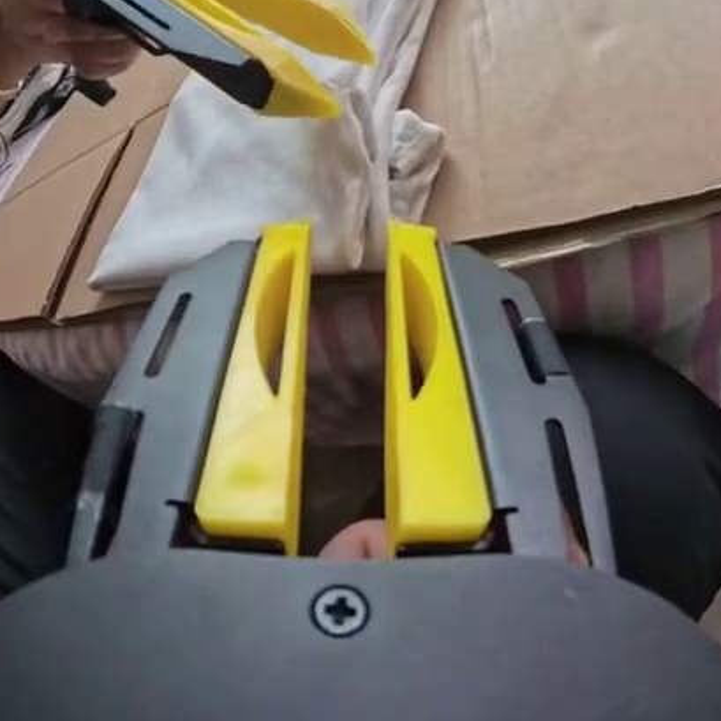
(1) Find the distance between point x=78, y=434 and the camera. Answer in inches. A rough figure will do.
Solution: 43 inches
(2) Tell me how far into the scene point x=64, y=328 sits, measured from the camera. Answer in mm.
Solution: 849 millimeters
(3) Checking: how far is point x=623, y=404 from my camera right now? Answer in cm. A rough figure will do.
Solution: 33 centimeters
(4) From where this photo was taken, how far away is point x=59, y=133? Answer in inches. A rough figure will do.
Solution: 55 inches
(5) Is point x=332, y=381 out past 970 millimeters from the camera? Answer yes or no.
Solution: No
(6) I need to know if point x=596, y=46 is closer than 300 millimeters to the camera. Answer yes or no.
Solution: No
